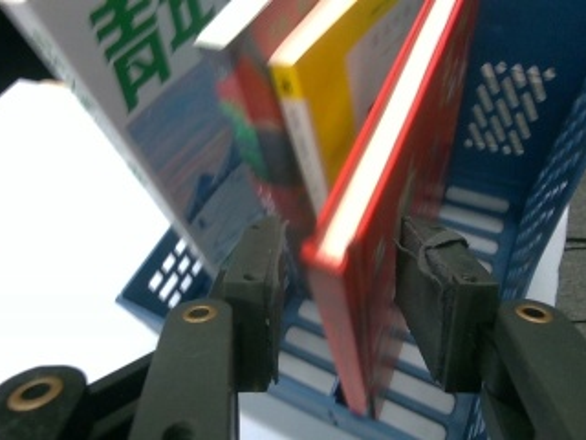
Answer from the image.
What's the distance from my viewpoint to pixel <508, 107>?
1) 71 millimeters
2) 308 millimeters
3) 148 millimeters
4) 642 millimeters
2
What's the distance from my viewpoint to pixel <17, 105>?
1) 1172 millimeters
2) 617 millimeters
2
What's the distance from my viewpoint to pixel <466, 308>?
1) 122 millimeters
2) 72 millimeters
2
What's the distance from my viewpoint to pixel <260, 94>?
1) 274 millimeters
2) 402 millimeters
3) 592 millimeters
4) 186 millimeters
4
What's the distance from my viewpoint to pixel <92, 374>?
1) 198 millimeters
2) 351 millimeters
2
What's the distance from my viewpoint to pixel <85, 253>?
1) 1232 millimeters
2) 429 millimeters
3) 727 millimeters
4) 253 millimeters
2
